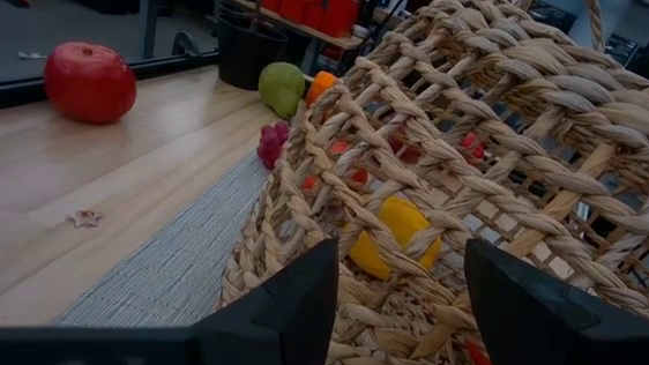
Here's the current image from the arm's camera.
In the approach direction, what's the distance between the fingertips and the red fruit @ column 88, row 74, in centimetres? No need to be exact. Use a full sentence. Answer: The forward offset of the red fruit @ column 88, row 74 from the gripper's fingertips along the approach axis is 29 cm.
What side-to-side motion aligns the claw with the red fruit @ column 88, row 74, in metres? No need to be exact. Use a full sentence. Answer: The side-to-side move that centers the gripper on the red fruit @ column 88, row 74 is 0.30 m to the left.
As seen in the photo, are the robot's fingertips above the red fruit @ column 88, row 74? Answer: No.
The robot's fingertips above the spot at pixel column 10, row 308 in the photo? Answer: Yes.
